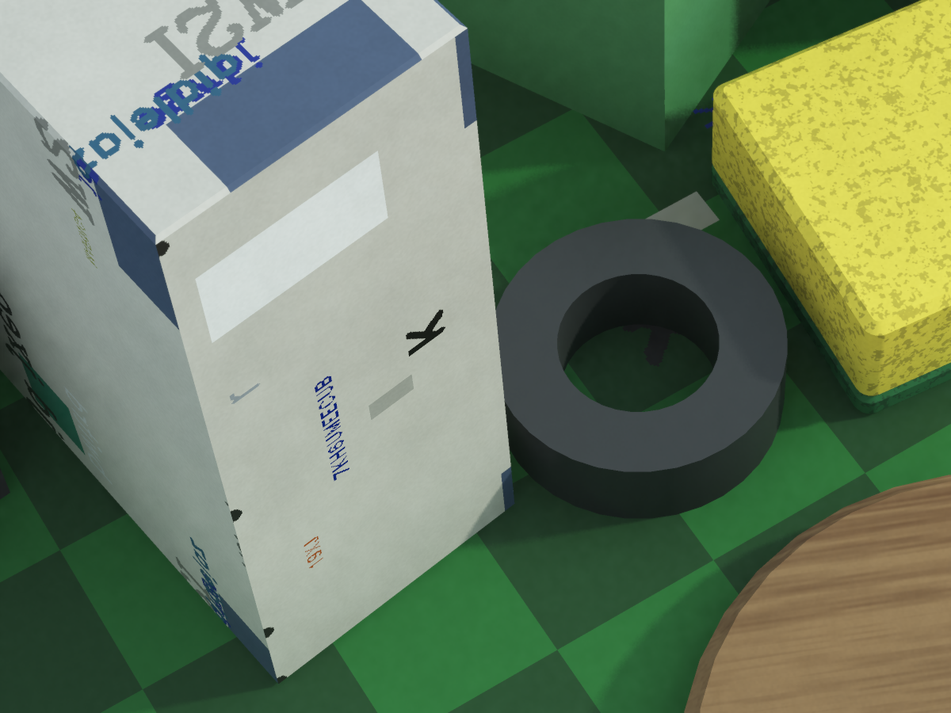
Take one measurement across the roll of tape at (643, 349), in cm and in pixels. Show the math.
Physical size ≈ 6.1 cm
Opposite edges: (631, 219), (660, 517)
Size in pixels = √((660 − 631)² + (517 − 219)²) = 299 px
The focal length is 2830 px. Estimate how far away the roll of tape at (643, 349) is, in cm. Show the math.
Distance = focal length × physical size / size in pixels = 2830 × 6.1 / 299 = 57.7 cm
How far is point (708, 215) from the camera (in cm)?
59.4
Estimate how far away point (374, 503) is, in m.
0.518
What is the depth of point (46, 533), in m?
0.564
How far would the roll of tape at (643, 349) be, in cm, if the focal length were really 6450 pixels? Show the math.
Distance = focal length × physical size / size in pixels = 6450 × 6.1 / 299 = 131.6 cm
